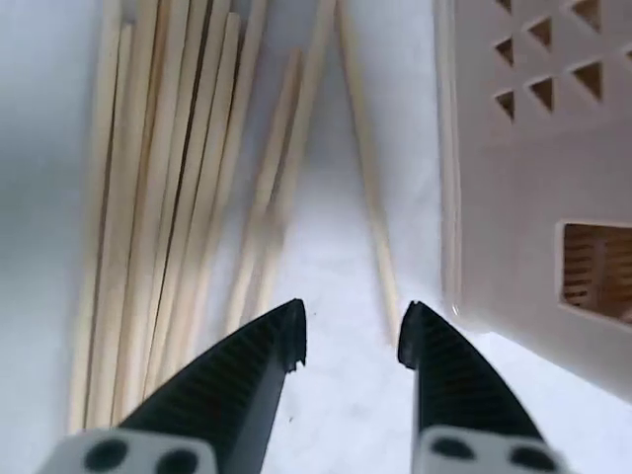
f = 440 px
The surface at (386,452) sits 7.3 in from the camera.
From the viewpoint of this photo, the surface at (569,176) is 4.6 in away.
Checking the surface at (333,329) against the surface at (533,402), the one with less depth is the surface at (333,329).
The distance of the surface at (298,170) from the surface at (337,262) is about 1.5 in.
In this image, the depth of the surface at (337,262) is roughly 6.6 in.
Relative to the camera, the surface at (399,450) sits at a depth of 7.3 in.
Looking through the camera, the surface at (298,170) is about 6.2 in away.
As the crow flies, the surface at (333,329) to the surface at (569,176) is 3.8 in.
